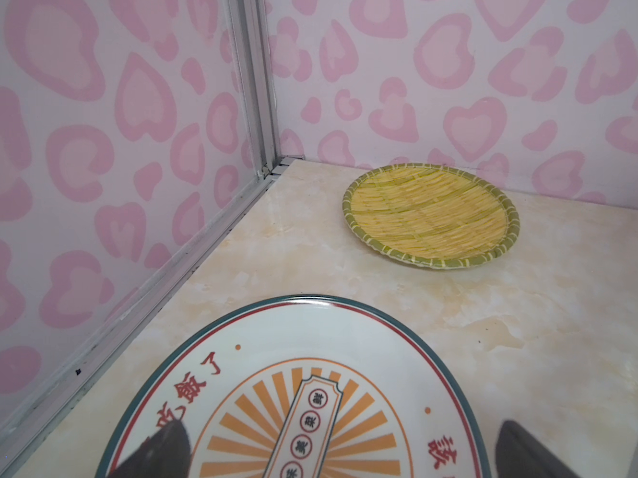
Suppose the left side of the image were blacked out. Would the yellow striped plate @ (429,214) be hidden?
no
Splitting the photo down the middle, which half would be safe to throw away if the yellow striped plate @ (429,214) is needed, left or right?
left
